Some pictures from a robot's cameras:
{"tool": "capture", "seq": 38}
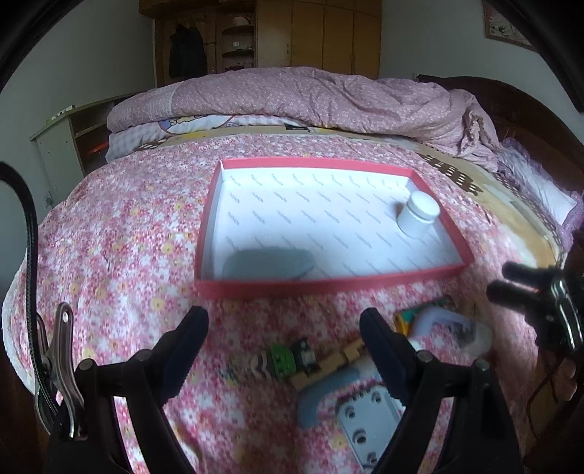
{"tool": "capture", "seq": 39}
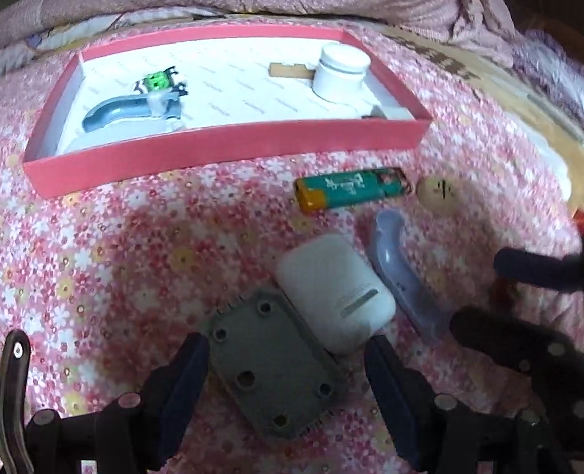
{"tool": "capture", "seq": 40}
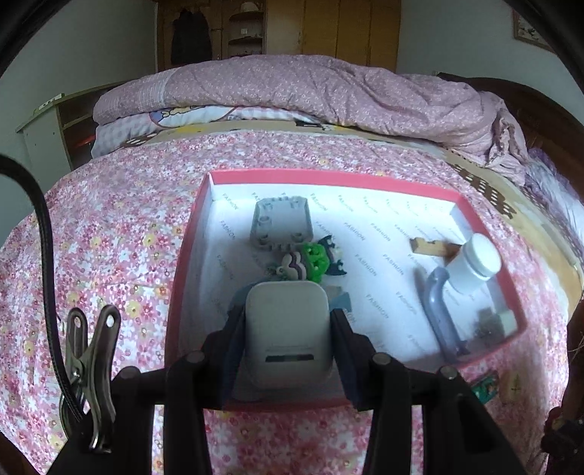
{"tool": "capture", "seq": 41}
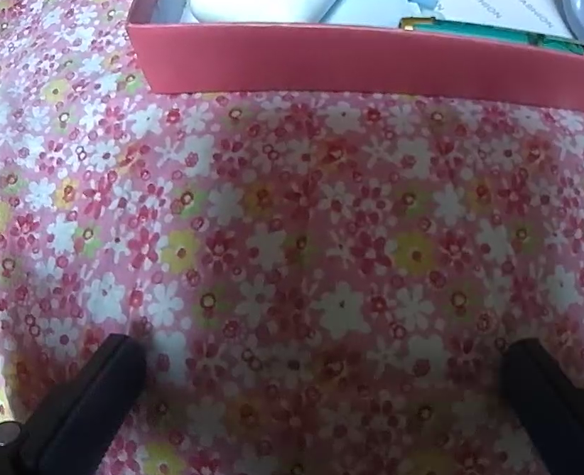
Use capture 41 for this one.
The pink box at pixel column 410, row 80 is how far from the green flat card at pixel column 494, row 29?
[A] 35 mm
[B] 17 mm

[A] 35 mm

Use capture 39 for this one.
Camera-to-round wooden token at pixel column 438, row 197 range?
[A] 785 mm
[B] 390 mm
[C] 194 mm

[C] 194 mm

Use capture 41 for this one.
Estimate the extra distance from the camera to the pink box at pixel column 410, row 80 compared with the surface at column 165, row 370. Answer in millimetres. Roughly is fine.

22 mm

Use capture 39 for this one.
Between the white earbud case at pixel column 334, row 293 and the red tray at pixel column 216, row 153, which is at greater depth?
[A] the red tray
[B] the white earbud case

[A] the red tray

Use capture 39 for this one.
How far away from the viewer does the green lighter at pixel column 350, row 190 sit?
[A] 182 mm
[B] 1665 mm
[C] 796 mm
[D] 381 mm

[A] 182 mm

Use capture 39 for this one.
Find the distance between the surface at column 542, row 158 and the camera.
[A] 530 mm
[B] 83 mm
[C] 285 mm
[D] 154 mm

[C] 285 mm

